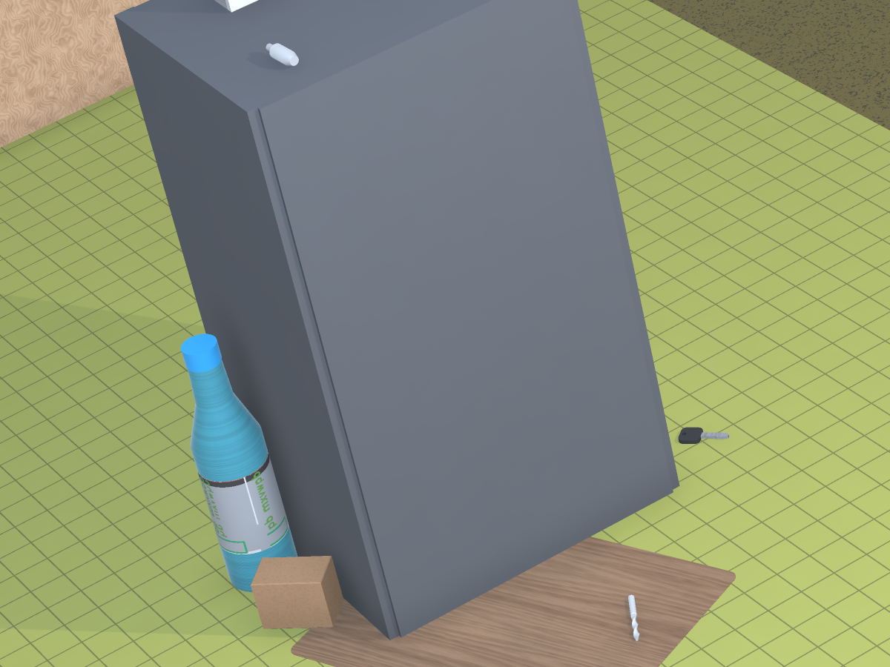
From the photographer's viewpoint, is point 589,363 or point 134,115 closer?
point 589,363

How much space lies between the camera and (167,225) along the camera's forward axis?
3587 mm

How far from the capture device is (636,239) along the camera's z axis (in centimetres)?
338.9

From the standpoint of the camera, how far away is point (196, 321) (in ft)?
11.24

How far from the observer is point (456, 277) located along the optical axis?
284.2cm

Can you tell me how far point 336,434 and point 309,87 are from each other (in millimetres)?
298

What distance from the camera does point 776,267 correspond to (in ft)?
10.82

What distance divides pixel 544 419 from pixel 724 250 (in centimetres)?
45.9

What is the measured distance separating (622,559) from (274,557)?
11.24 inches

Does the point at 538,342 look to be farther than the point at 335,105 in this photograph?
Yes

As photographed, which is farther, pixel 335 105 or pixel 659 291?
pixel 659 291

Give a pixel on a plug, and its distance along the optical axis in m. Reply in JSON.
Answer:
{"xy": [282, 54], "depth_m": 2.731}

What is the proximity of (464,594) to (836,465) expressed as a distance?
33.0 centimetres

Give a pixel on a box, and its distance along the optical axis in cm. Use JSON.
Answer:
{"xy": [297, 592], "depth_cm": 297.1}

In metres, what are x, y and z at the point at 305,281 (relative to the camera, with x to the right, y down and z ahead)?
(-0.106, -0.040, 2.772)

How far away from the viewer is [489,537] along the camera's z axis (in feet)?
9.72

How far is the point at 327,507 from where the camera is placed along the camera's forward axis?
9.661 feet

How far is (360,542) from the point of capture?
2.91 metres

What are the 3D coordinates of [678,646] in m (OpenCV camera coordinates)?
(0.184, 0.246, 2.872)
